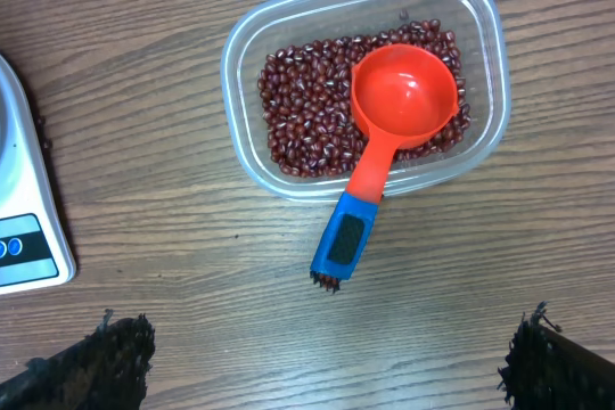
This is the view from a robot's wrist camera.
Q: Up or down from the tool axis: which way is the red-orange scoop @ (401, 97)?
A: You'd move up.
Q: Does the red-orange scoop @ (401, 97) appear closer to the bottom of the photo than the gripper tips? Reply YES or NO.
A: NO.
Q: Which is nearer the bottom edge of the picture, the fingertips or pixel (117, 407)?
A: Pixel (117, 407) is closer to the bottom edge than the fingertips.
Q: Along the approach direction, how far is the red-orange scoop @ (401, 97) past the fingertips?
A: 17.6 cm ahead.
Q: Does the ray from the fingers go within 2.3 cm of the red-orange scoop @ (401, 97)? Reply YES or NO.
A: NO
